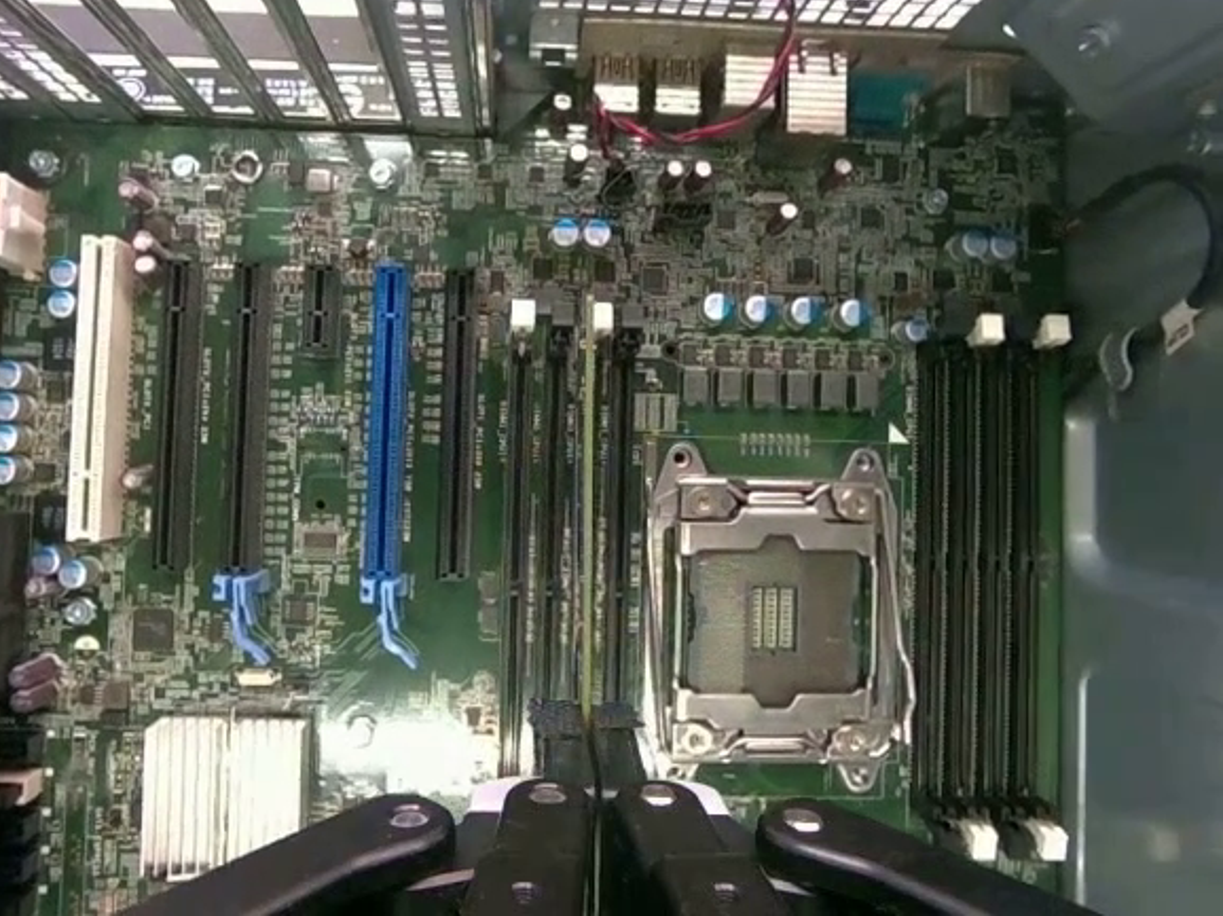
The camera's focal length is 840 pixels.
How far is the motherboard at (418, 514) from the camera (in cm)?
25.0
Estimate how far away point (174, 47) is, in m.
0.204
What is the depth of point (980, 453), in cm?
25.4
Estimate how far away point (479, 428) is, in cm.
24.9
